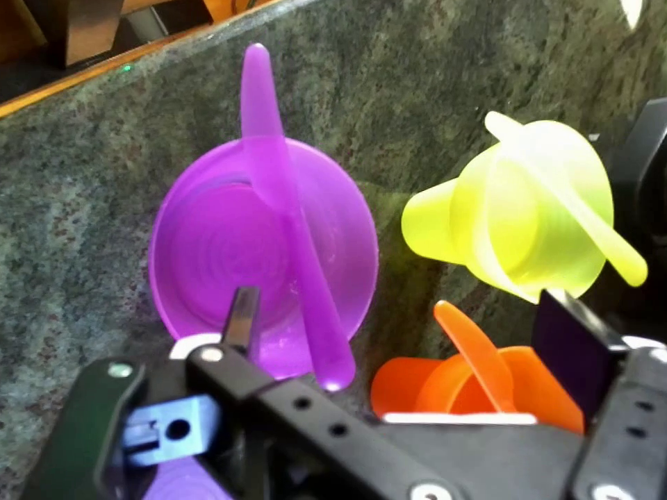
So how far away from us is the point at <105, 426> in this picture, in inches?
approx. 3.5 inches
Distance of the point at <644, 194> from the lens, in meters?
approx. 0.538 meters
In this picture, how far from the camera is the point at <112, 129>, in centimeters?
approx. 33.0 centimeters
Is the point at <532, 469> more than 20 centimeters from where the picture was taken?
nope
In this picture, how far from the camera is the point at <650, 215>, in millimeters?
approx. 543 millimeters
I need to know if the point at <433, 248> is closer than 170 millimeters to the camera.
nope
